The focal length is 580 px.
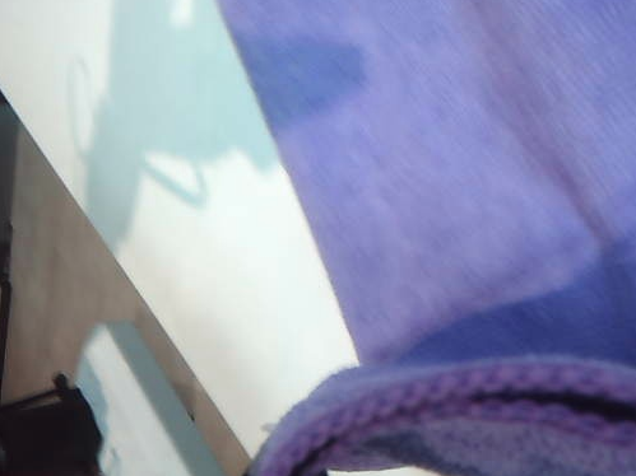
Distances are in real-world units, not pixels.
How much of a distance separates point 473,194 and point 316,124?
0.076m

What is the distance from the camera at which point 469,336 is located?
172mm

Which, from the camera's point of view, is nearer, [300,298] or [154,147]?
[300,298]

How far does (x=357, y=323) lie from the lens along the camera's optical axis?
0.216 metres

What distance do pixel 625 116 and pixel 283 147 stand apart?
136 mm

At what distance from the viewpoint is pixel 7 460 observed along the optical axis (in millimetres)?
400

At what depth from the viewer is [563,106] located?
147 mm

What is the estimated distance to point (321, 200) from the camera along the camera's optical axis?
225 mm

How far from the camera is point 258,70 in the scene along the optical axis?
0.812 feet

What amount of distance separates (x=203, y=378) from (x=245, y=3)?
0.187 m

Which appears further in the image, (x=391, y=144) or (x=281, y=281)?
(x=281, y=281)

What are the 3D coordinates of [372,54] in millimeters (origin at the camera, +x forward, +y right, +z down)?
(197, 19, -64)

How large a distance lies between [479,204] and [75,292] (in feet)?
8.757

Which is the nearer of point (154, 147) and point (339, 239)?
point (339, 239)

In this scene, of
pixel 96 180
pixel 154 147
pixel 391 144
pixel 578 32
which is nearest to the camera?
pixel 578 32

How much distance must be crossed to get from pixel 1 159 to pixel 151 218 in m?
3.354

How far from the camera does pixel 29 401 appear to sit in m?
0.452

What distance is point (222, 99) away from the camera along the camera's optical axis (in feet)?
0.890

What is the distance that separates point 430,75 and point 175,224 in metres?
0.183

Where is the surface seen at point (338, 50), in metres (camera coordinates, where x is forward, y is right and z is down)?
(0.210, 0.007, -0.069)

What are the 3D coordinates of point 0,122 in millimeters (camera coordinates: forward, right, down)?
(3138, -1671, -611)

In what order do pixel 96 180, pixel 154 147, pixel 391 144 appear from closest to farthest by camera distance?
pixel 391 144 < pixel 154 147 < pixel 96 180

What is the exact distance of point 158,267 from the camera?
336 mm
